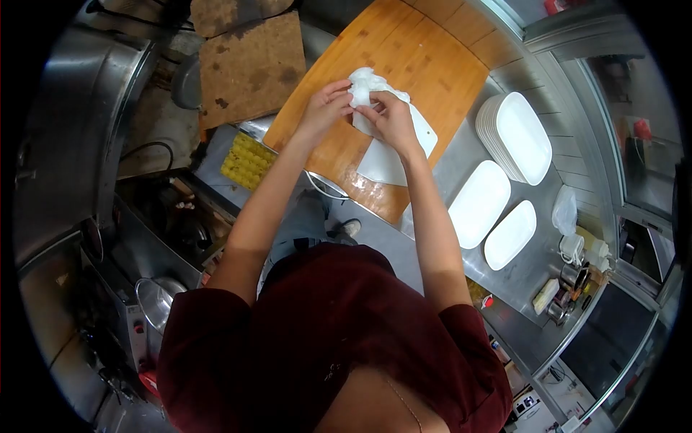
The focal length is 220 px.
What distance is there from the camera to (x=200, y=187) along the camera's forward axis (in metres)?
1.177

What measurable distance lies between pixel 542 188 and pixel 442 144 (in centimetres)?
45.5

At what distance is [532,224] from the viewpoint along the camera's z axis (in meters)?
0.532

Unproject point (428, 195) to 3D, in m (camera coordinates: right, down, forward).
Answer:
(0.119, -0.030, 0.328)

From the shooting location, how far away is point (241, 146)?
1.158 metres

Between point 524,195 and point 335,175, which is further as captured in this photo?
point 524,195

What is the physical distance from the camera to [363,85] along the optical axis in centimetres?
35.1

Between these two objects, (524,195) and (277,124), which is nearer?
(277,124)

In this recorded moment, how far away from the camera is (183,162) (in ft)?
3.246

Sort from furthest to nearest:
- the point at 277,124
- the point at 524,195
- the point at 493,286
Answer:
the point at 493,286 > the point at 524,195 > the point at 277,124

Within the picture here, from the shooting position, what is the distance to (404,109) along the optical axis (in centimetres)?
31.4

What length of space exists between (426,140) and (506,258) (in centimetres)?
44.7

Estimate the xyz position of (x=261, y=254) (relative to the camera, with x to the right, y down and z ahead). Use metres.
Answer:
(-0.144, 0.064, 0.331)

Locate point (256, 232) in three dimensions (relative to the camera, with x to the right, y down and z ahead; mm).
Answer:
(-142, 27, 306)

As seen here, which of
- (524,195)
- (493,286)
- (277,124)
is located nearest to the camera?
(277,124)

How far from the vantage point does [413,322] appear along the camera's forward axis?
0.221m

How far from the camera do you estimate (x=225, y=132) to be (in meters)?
1.128

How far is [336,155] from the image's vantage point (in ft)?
1.452

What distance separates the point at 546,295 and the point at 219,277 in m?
1.130

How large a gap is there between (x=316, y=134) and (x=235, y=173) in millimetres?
1097

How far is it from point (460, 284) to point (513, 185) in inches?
15.63

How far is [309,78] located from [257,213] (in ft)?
0.970
